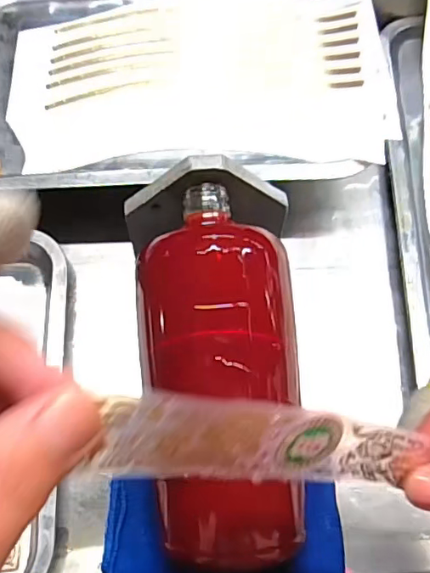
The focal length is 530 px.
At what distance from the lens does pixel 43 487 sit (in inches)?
4.54

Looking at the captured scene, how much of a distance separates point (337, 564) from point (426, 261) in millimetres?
229

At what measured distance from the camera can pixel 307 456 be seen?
0.591 ft

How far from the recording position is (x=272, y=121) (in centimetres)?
40.0

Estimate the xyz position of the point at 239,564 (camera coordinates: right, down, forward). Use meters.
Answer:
(0.012, 0.138, 0.255)

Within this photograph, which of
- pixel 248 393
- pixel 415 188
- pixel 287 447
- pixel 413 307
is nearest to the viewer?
pixel 287 447

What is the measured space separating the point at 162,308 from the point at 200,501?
9.8cm

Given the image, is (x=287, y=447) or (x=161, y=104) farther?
(x=161, y=104)

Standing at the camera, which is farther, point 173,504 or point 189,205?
point 189,205

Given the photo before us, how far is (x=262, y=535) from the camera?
25.5cm

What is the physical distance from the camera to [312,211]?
43.1 centimetres

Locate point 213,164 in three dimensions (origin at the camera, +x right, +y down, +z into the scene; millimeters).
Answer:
(-1, -65, 288)

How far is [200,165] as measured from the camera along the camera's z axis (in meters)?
0.288

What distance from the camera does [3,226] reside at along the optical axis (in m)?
0.118

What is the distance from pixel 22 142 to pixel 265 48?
7.76 inches

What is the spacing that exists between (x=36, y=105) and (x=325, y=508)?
1.135 feet

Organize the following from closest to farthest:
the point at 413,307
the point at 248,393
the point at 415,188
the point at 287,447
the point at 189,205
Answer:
the point at 287,447 < the point at 248,393 < the point at 189,205 < the point at 413,307 < the point at 415,188

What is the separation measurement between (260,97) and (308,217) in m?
0.097

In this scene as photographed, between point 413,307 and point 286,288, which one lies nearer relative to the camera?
point 286,288

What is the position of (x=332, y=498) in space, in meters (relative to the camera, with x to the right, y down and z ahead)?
(0.067, 0.121, 0.299)

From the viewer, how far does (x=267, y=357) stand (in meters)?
0.266

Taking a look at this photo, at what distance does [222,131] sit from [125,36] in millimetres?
119

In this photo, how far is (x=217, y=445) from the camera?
15.8 centimetres
